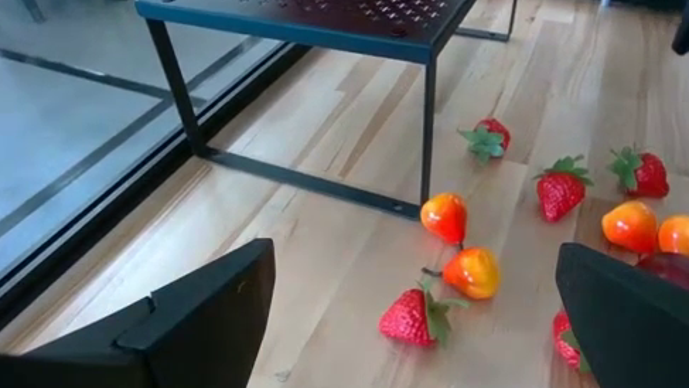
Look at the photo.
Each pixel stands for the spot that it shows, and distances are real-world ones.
d(the spot at column 109, row 274, the spot at column 113, row 307) ... 3.1 cm
real distance the spot at column 674, row 121 to the spot at column 664, row 180 ... 11.1 cm
the spot at column 113, row 307 camera depth ... 30.6 cm
range to the spot at column 57, row 58 ... 249.3 cm
the spot at column 674, row 121 camera distance ... 39.2 cm
estimated depth of the spot at column 21, row 82 ... 232.5 cm
depth at the spot at column 664, row 180 ... 32.0 cm
